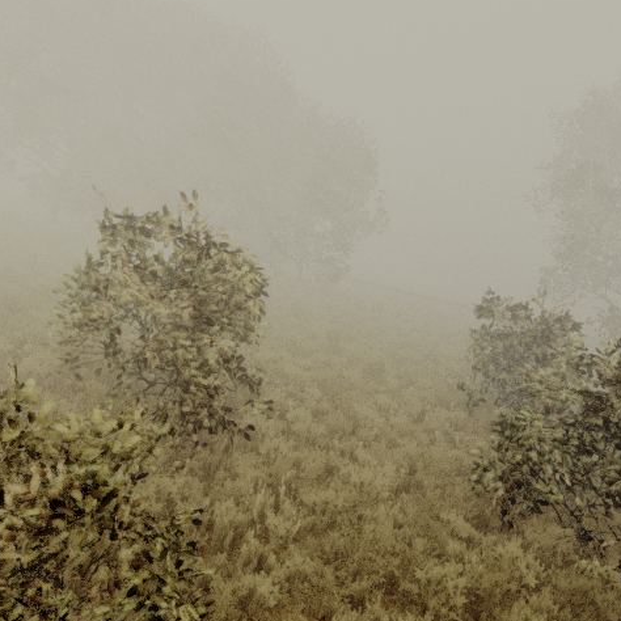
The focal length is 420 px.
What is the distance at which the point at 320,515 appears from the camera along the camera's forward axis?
5.67 meters

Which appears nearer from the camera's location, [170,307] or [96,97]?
[170,307]

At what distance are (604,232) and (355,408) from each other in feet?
89.9

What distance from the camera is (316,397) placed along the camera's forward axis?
9739 mm

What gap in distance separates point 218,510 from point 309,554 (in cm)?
131

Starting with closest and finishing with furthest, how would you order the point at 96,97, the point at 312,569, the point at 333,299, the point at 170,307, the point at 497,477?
the point at 312,569
the point at 170,307
the point at 497,477
the point at 333,299
the point at 96,97

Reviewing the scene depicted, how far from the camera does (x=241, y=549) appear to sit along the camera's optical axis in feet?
15.7

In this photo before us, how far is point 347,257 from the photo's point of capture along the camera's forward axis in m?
27.3

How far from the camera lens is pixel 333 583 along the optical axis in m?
4.50

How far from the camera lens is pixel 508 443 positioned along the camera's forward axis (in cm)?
628

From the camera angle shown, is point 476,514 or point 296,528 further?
point 476,514

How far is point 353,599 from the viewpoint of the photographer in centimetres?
466

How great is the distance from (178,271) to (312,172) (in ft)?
73.5

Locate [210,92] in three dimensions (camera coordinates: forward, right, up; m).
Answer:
(26.73, -6.36, 14.00)

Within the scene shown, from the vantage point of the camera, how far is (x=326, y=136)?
27.6 meters

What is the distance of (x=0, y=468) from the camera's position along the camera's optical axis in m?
2.28

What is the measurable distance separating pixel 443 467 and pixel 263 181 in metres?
27.6

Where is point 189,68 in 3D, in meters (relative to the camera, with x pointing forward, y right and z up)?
(28.01, -8.06, 16.24)

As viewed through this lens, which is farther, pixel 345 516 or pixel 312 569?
pixel 345 516

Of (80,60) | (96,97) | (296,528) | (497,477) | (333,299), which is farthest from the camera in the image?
(96,97)

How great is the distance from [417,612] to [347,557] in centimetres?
95
